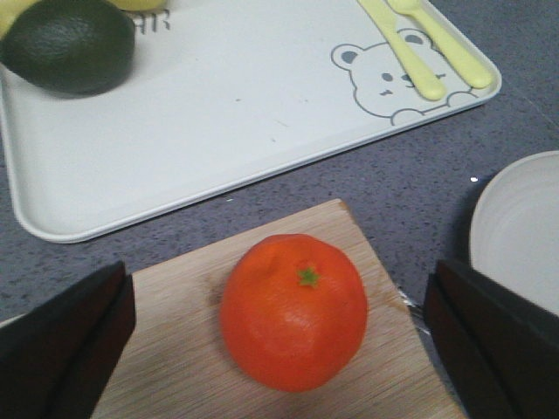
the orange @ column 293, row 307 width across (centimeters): 6.5
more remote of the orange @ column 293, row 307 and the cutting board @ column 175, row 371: cutting board
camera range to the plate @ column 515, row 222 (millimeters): 299
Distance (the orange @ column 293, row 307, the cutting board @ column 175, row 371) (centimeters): 8.2
